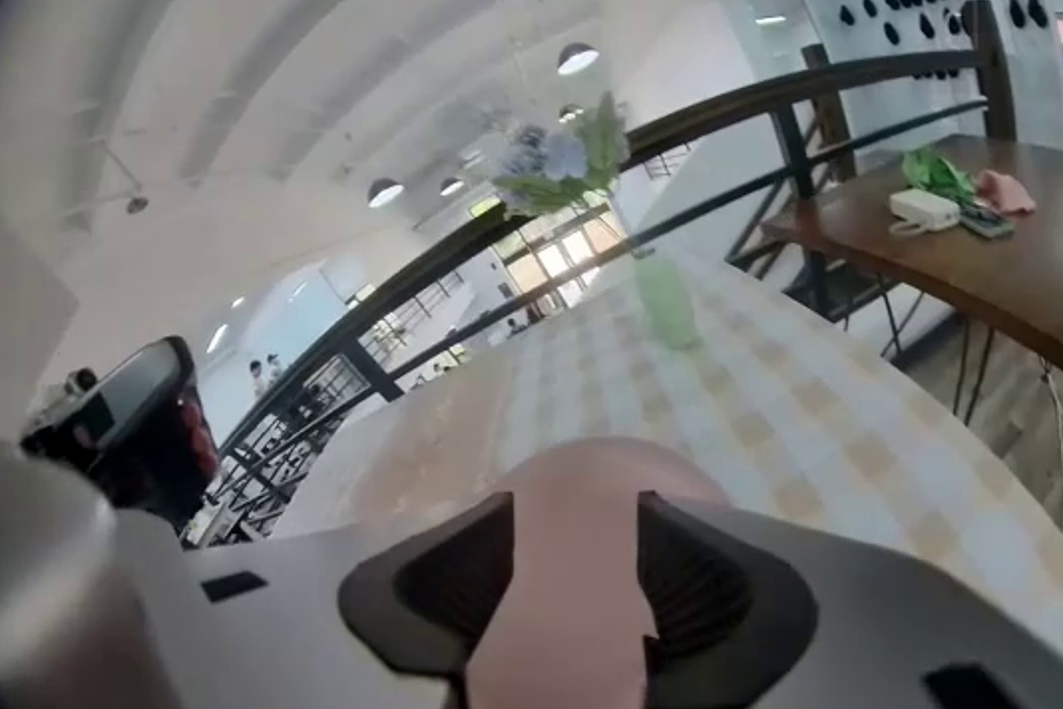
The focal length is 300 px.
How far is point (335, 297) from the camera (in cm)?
493.2
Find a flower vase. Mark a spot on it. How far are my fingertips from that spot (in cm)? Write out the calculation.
Where the fingertips would meet: pixel (555, 491), depth ≈ 10.7 cm
Flower vase: pixel (661, 289), depth ≈ 31.8 cm
Ahead = object depth - fingertip depth = 31.8 - 10.7 = 21.1 cm
Right of the fingertips ≈ 10.3 cm
Down from the fingertips ≈ -11.9 cm
Distance = √(ahead² + right² + down²) = √(21.1² + 10.3² + (-11.9)²) = 26.3 cm
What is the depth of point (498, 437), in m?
0.405
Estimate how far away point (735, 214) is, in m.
1.981
